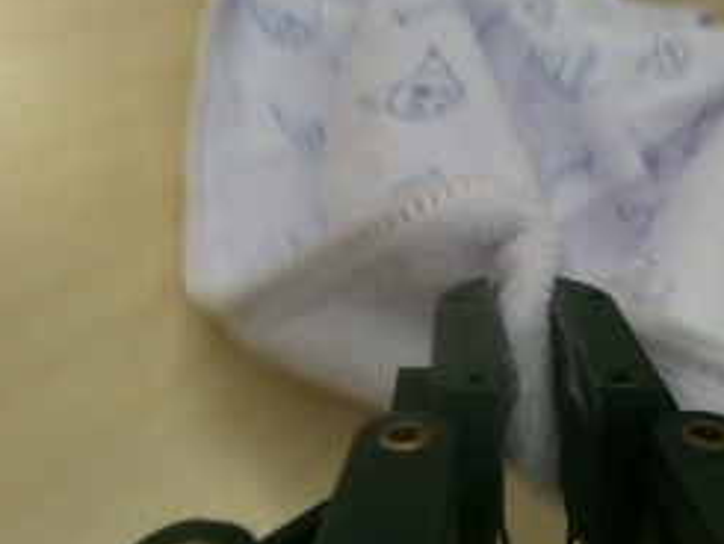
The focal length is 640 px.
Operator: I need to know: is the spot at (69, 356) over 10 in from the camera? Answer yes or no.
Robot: no
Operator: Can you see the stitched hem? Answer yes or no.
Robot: yes
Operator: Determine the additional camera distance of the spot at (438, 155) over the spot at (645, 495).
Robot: 2.4 in
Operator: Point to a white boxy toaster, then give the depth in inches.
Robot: not visible
